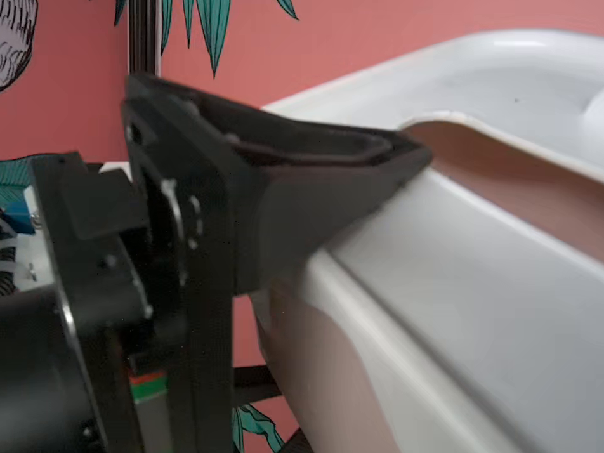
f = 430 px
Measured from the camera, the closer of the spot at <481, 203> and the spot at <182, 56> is the spot at <481, 203>.
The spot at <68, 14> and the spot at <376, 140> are 59.9 centimetres apart.
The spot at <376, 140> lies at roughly 11.7 centimetres from the camera.
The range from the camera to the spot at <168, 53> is 64.5 centimetres.
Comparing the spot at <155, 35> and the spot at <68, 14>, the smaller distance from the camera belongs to the spot at <68, 14>.
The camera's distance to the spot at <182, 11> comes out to 61.8 centimetres.
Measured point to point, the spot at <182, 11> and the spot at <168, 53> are 5.8 centimetres apart.
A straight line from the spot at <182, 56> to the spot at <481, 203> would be 60.8 centimetres long.
